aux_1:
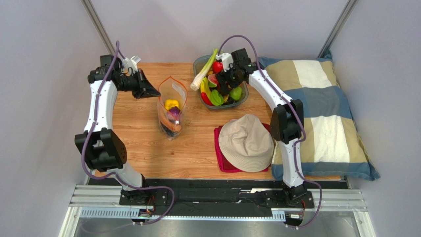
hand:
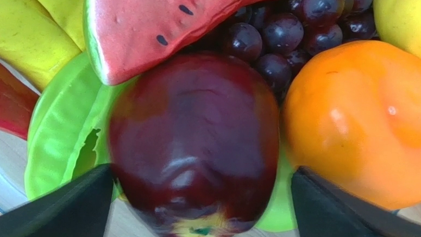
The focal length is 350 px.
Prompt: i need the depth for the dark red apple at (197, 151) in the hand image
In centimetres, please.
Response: approx. 11.5 cm

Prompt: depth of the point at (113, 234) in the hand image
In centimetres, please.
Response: approx. 20.2 cm

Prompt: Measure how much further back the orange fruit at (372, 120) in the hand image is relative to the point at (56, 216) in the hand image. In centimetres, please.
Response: approx. 5.0 cm

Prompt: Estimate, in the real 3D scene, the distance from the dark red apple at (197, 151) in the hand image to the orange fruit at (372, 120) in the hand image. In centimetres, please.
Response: approx. 7.5 cm

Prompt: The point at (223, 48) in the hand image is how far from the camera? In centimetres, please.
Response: approx. 17.2 cm

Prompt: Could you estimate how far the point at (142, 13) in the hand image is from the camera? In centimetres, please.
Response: approx. 13.4 cm

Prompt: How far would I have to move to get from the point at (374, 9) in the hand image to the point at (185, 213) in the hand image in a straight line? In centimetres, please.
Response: approx. 16.4 cm

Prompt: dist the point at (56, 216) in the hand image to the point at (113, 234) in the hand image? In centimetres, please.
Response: approx. 12.0 cm

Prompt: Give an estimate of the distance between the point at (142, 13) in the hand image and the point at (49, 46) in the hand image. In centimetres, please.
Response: approx. 6.9 cm

